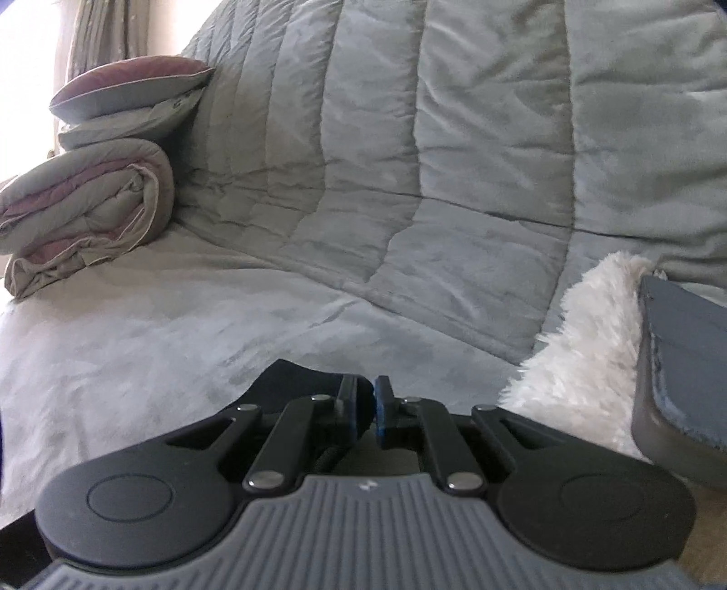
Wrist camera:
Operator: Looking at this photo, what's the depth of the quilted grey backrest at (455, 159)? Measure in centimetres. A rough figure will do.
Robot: 25
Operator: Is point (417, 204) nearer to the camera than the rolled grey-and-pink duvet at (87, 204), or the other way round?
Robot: point (417, 204)
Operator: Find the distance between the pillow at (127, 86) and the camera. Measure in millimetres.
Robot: 474
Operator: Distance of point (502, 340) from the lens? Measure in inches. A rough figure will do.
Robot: 8
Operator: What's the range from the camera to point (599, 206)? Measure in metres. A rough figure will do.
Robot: 0.18
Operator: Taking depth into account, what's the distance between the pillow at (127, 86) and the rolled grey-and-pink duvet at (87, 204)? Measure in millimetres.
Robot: 269
